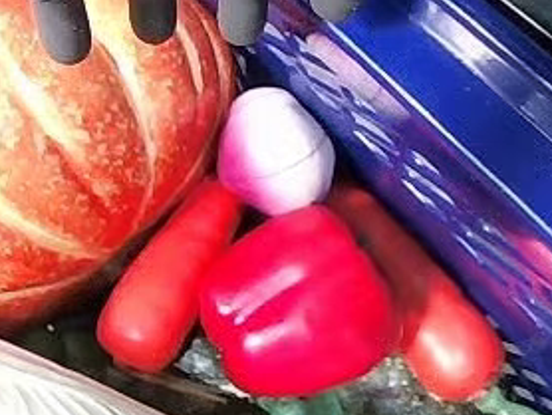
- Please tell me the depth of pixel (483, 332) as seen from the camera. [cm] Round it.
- 30 centimetres
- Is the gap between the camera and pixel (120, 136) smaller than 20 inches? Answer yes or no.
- yes
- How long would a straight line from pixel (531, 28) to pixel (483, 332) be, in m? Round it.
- 0.16 metres
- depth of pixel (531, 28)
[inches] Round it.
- 7 inches
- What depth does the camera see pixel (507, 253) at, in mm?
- 243 millimetres
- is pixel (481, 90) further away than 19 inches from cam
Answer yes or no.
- no
